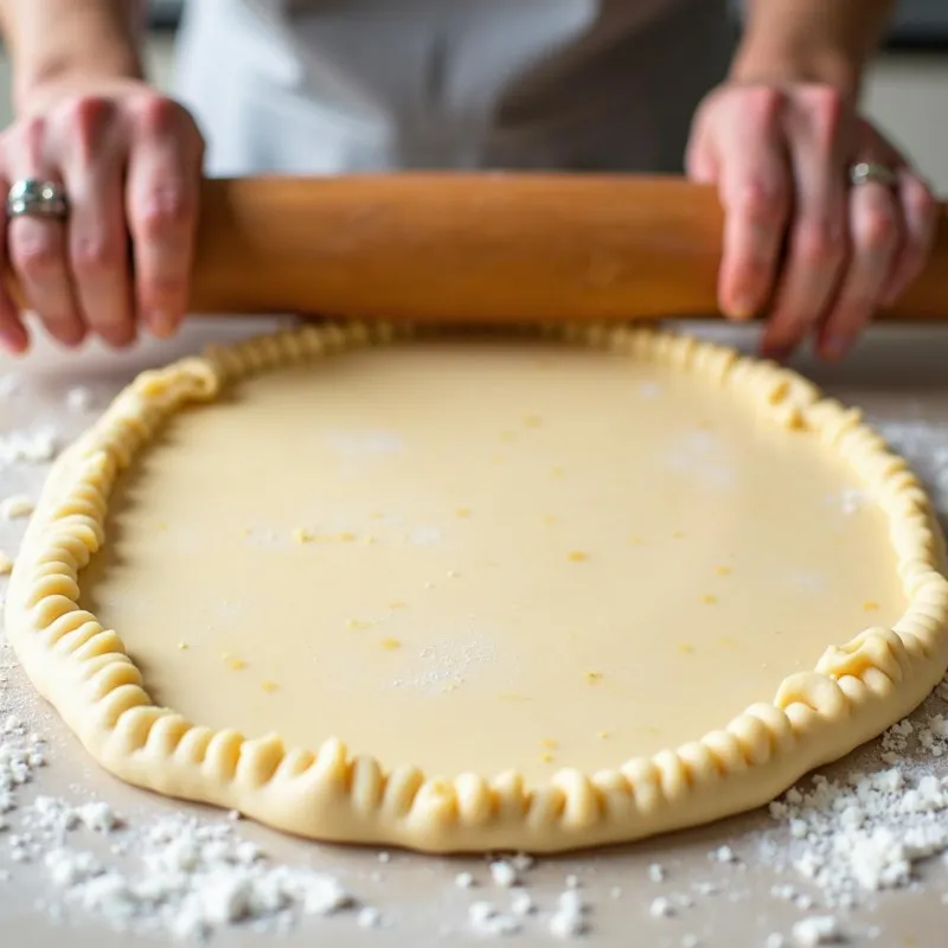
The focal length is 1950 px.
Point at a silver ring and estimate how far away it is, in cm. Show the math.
Location: (37, 199)
Opposite edges: (7, 197), (68, 203)
Apparent size = sqrt((68 - 7)**2 + (203 - 197)**2) = 61 px
Physical size ~ 2.1 cm
Distance from the camera = focal length * physical size / apparent size = 1950 * 2.1 / 61 = 67.1 cm
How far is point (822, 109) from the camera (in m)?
0.726
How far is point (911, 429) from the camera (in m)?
0.710
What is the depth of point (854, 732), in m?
0.557
